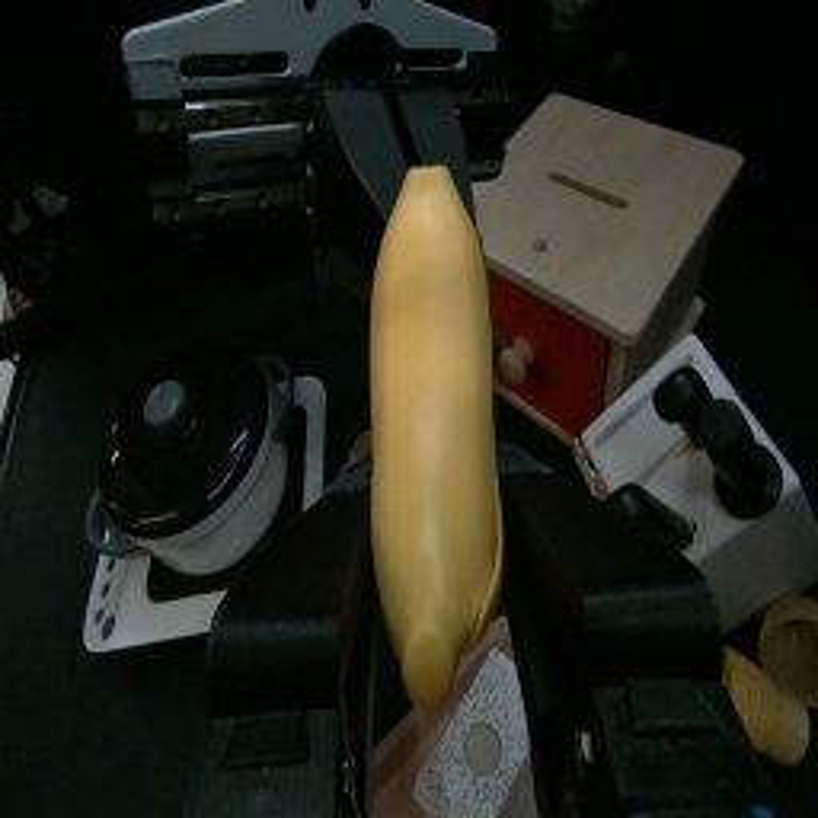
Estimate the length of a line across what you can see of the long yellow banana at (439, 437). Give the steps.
Real size ~ 2.4 cm
Edges: (372, 437), (493, 437)
Size in pixels = 493 - 372 = 121 px
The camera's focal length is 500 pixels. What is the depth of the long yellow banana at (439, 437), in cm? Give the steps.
Depth = focal length * real size / size in pixels = 500 * 2.4 / 121 = 9.9 cm
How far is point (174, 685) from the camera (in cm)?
33.0
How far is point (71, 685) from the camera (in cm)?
34.2
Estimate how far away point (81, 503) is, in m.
0.42
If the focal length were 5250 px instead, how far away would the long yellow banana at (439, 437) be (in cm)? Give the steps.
Depth = focal length * real size / size in pixels = 5250 * 2.4 / 121 = 104.1 cm
